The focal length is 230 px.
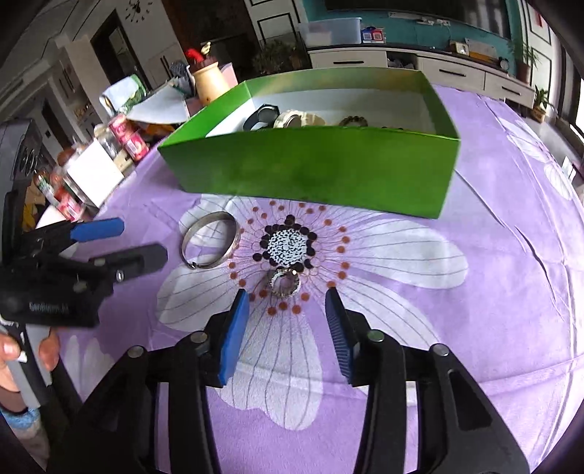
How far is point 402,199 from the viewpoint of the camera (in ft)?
0.50

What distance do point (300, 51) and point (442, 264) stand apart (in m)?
2.01

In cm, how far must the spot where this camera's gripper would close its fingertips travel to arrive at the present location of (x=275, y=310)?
2.3

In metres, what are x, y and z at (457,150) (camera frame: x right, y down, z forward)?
(0.102, -0.052, 0.100)

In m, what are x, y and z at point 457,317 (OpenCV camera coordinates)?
(0.108, 0.051, 0.107)

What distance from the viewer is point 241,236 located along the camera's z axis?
0.19 meters

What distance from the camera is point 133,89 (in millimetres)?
459

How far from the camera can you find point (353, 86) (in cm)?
25.6

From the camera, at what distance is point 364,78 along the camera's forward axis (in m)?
0.24

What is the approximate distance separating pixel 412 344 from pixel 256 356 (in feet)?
0.32

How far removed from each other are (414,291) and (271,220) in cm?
12.9

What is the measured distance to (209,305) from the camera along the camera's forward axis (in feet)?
0.52

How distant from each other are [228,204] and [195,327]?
0.13 meters

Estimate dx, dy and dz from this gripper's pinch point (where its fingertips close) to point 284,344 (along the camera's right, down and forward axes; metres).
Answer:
(-0.004, 0.031, 0.001)

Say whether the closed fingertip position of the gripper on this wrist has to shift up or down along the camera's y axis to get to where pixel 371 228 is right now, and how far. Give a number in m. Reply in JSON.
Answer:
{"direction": "up", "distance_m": 0.043}

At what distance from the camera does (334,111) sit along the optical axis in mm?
299

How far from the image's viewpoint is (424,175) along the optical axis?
0.13 m

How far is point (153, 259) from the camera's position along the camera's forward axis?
0.12 metres

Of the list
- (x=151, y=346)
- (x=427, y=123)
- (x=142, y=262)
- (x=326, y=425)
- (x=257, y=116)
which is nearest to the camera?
(x=326, y=425)

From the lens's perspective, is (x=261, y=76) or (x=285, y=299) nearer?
(x=285, y=299)

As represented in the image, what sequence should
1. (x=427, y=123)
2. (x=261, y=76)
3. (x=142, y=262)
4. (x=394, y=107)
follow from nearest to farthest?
(x=142, y=262), (x=427, y=123), (x=394, y=107), (x=261, y=76)

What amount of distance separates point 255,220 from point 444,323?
0.562 feet

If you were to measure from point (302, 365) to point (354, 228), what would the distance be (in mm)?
107

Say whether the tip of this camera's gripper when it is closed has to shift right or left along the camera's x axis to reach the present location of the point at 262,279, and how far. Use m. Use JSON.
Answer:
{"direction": "left", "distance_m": 0.020}

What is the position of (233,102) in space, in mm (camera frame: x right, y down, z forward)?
(-86, -208, 295)

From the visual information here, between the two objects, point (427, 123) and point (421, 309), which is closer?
point (421, 309)

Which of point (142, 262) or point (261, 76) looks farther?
point (261, 76)
